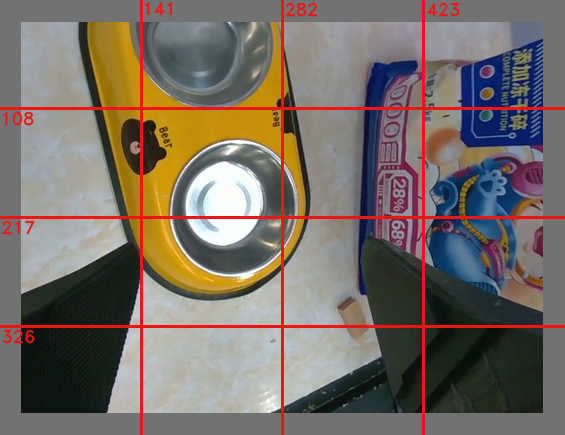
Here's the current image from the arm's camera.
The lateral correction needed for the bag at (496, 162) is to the right.
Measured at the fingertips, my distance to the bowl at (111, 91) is 11 inches.
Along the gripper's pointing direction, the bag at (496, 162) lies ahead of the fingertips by 6 inches.
